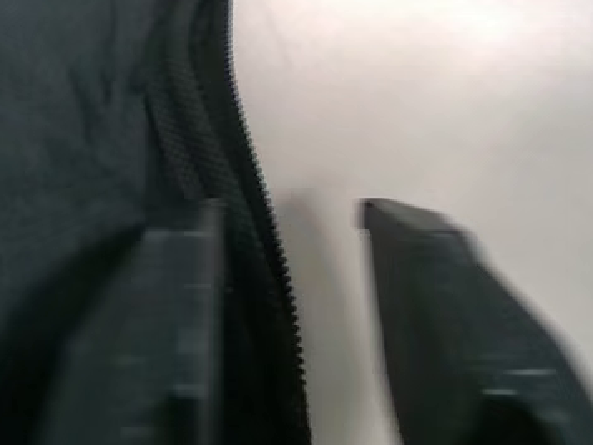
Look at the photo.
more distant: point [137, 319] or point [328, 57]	point [328, 57]
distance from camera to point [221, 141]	10.3 centimetres
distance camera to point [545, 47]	17.7 centimetres
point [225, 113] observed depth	10.7 centimetres
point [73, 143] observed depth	9.8 centimetres
